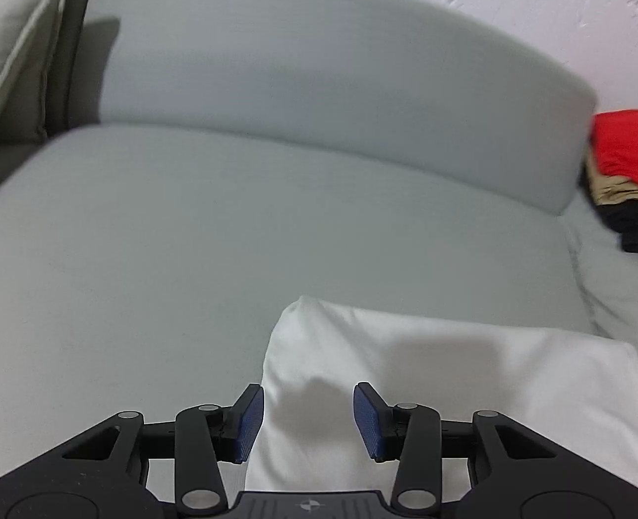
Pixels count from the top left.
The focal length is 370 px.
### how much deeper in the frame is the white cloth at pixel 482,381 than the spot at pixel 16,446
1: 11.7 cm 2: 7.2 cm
1

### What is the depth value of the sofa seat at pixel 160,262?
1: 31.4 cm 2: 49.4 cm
1

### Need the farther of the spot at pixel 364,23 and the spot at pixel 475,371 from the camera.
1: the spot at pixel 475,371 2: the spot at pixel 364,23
2

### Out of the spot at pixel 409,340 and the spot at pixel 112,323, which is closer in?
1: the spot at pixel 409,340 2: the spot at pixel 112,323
2

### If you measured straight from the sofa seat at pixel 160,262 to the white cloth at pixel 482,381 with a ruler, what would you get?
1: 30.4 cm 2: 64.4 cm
1

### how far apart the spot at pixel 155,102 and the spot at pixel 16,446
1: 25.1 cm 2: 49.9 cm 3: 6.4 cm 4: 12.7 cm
2

